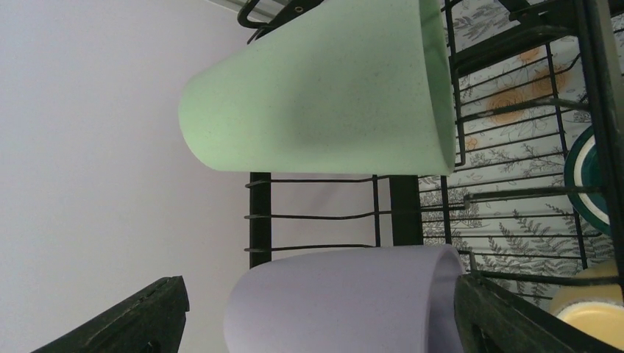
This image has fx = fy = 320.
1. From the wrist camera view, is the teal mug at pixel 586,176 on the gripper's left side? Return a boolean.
False
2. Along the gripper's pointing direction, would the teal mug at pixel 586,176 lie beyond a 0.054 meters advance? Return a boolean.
True
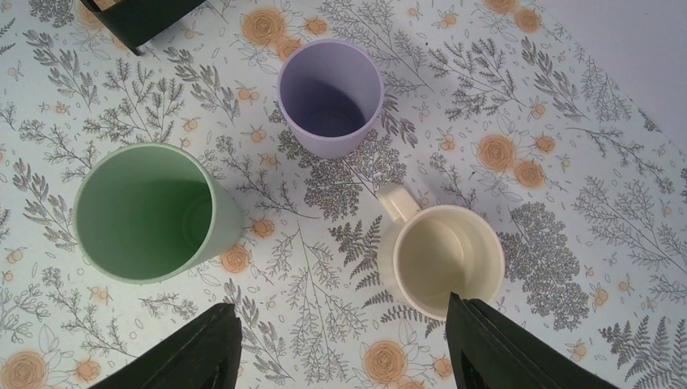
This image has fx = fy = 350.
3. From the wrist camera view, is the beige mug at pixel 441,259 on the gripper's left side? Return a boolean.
False
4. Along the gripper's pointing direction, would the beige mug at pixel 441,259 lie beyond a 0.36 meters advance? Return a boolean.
False
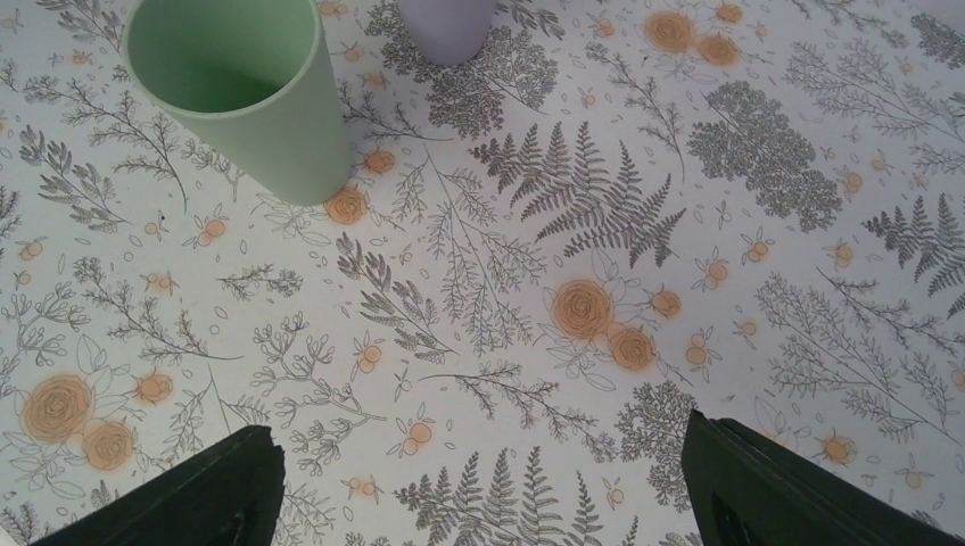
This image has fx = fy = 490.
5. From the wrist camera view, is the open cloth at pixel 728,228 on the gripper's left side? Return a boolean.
False
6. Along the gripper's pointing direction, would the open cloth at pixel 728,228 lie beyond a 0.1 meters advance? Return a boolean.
True
